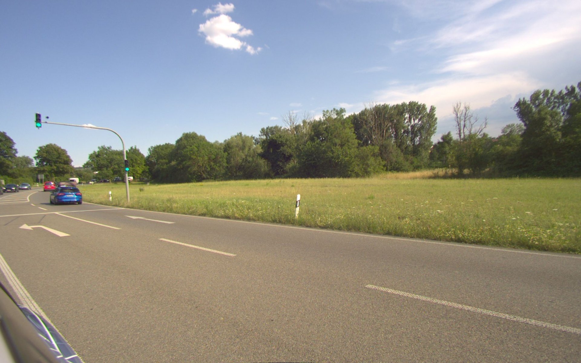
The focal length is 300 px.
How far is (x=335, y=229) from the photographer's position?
9129 millimetres

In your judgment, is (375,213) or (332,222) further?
(375,213)

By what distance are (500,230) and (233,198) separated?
1275 cm

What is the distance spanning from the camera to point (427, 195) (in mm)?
14724

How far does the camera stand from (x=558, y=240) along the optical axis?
237 inches

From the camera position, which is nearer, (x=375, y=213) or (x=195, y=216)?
(x=375, y=213)

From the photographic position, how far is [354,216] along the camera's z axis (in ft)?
31.0

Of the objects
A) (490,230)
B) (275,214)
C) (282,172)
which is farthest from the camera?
(282,172)

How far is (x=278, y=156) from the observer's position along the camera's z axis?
76.3 meters

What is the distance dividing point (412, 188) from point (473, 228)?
11285 millimetres

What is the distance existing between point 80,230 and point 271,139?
69.3 m

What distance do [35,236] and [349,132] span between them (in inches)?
2064

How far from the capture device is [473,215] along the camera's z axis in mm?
9184

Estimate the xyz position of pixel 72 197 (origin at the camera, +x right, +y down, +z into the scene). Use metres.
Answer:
(-16.17, 1.22, 22.86)

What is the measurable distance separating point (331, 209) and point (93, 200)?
24.7m

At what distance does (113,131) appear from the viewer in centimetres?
2215

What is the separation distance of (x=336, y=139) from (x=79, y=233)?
163 feet

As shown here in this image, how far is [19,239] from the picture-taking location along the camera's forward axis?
336 inches

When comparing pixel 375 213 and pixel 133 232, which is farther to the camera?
pixel 375 213

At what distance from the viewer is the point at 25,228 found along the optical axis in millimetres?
10886

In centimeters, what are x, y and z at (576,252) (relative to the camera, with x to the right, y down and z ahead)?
(553, 133, 575)

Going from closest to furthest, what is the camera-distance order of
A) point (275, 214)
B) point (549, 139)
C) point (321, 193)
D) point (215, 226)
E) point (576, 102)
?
point (215, 226)
point (275, 214)
point (321, 193)
point (549, 139)
point (576, 102)

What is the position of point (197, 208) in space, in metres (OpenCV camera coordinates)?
(-4.49, 1.39, 15.24)
